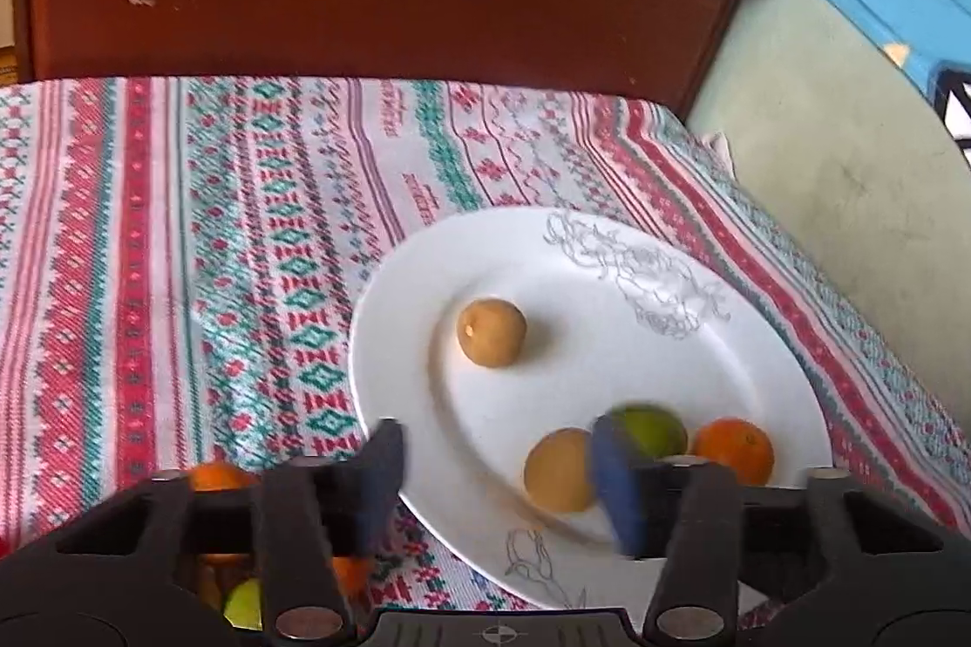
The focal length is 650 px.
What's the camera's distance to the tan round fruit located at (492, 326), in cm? 23.7 cm.
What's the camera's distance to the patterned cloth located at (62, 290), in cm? 21.7 cm.
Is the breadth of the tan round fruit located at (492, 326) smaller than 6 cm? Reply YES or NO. YES.
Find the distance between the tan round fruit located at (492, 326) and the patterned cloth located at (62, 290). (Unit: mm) 174 mm.
